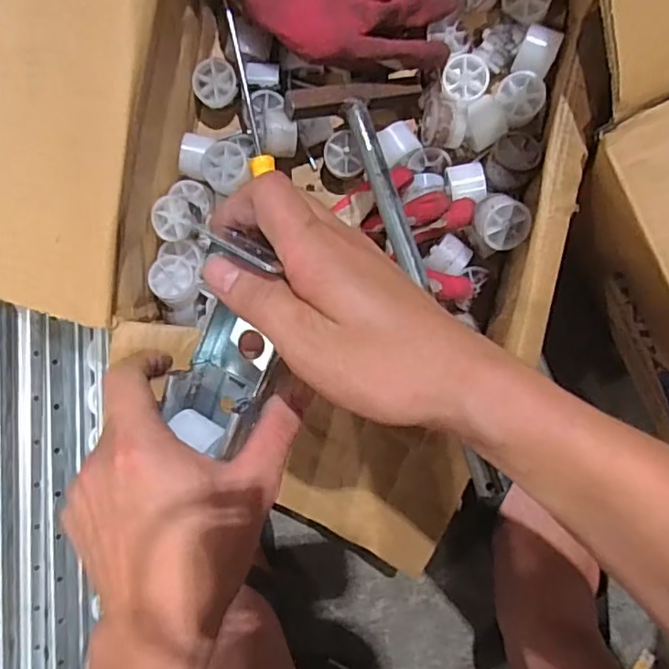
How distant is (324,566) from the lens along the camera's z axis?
20.09 inches

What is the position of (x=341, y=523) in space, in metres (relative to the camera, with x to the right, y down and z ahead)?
(0.005, 0.143, 0.440)

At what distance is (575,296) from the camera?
1.557ft

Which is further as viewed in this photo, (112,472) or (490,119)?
(490,119)

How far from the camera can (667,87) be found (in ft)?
1.113

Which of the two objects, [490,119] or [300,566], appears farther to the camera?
[300,566]

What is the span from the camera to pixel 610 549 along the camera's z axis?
8.96 inches

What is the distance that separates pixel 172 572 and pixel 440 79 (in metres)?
0.390

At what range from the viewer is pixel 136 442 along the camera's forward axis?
257 millimetres

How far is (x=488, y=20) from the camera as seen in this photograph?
46.5cm

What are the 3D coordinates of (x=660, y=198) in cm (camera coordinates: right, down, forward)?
(18.4, -7.7, 34.2)

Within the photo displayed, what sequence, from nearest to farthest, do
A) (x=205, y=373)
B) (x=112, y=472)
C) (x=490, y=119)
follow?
(x=112, y=472), (x=205, y=373), (x=490, y=119)

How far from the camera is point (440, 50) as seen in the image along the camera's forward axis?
43.5cm

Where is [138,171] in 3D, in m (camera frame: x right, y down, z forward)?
(-0.137, -0.113, 0.400)

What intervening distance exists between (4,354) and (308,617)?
33.7cm

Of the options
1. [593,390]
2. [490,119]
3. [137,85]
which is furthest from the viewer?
[593,390]

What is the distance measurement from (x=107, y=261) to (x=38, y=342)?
135mm

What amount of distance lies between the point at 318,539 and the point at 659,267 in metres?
0.338

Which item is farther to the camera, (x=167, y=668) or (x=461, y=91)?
(x=461, y=91)

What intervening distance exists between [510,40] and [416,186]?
12.6cm

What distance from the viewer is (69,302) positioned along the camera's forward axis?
1.233 feet

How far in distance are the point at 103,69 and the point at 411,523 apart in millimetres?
361

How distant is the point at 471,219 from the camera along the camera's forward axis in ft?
1.410
